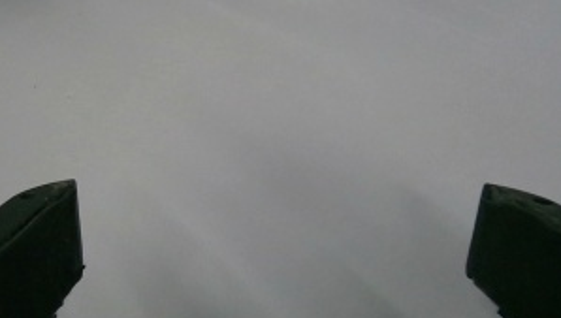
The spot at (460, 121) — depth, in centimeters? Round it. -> 17 centimeters
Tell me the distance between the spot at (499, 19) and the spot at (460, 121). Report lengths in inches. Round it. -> 3 inches
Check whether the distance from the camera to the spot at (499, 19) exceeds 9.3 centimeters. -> Yep
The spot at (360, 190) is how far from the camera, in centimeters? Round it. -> 15 centimeters
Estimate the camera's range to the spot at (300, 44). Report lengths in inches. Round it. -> 8 inches
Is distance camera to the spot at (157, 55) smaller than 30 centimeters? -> Yep
